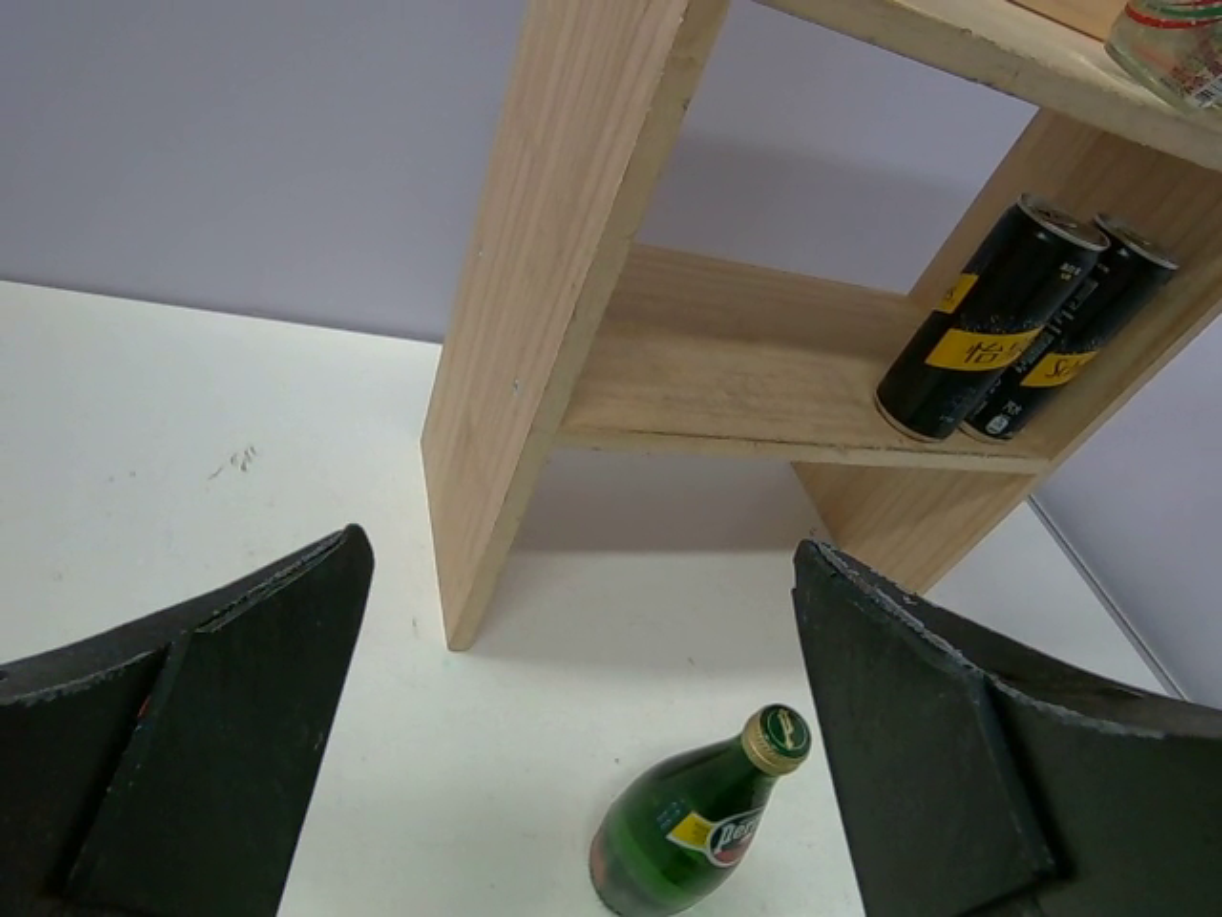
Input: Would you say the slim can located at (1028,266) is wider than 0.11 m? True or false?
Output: false
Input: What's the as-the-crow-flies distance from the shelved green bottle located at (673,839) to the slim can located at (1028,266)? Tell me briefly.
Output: roughly 0.352 m
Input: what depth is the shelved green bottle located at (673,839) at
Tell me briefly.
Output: 0.367 m.
